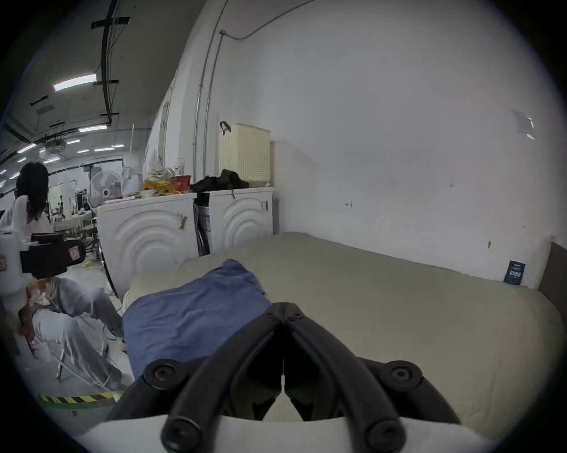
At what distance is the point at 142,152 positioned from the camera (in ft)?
11.594

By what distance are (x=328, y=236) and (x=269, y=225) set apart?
48.3cm

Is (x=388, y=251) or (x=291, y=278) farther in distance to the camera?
(x=388, y=251)

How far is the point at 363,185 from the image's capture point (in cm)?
99.9

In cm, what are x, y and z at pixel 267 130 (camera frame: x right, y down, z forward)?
(-13.9, -80.7, 129.9)

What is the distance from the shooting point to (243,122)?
1702mm

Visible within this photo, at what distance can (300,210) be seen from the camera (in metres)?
1.376

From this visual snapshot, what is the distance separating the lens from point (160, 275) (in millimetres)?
623

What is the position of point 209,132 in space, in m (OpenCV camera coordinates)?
(-0.839, -1.073, 1.650)

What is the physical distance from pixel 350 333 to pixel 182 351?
428mm

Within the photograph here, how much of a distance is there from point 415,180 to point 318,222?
2.432 feet

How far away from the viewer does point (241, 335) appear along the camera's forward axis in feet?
0.227

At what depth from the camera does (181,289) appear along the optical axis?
54.4cm

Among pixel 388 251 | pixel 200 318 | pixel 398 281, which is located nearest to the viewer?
pixel 200 318

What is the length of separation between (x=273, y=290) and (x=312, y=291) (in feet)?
0.456

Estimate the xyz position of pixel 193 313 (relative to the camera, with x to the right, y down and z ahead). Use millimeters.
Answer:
(-275, 264, 438)

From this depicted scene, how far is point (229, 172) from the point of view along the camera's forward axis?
42.06 inches

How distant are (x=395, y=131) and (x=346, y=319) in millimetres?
1034

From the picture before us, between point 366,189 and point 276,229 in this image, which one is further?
point 276,229

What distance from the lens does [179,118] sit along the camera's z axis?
1.409 m

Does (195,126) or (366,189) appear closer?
(366,189)

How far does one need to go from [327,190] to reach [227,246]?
2.615ft

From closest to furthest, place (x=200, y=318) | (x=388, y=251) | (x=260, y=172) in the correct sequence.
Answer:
(x=200, y=318) < (x=388, y=251) < (x=260, y=172)
